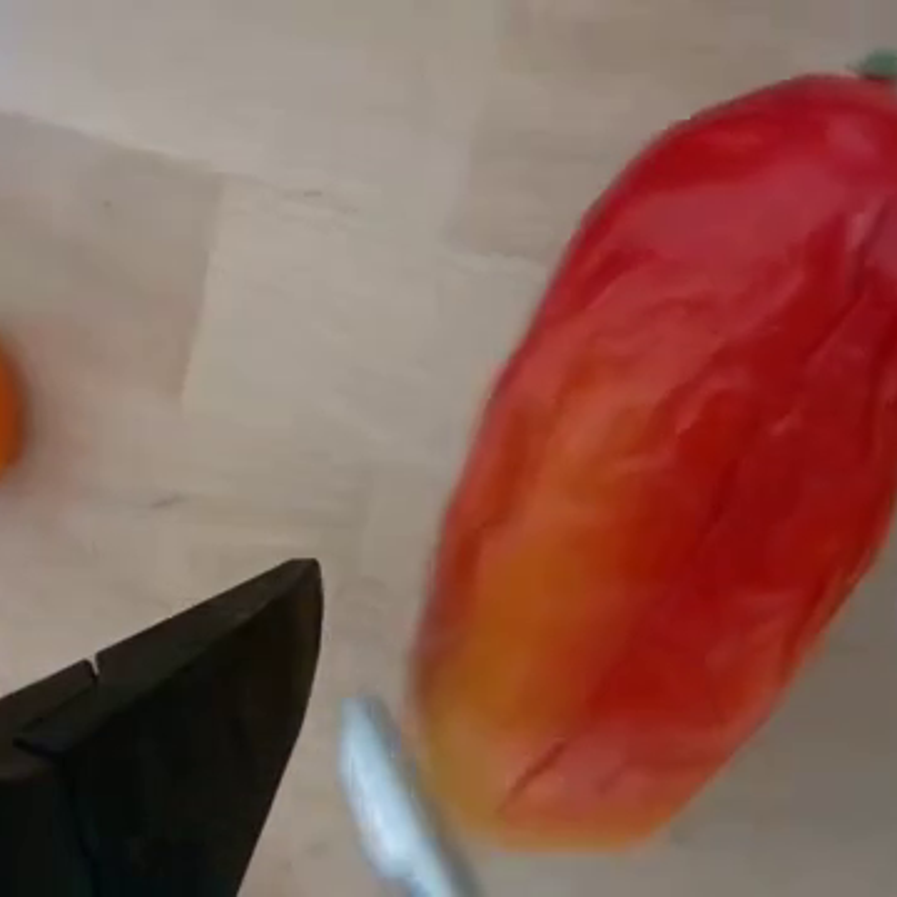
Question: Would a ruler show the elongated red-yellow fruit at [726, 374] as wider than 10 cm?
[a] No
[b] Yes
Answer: [a]

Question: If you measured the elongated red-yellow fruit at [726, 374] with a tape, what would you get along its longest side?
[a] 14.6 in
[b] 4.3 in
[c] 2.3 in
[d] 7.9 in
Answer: [b]

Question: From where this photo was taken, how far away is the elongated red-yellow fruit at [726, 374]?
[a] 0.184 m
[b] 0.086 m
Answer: [b]

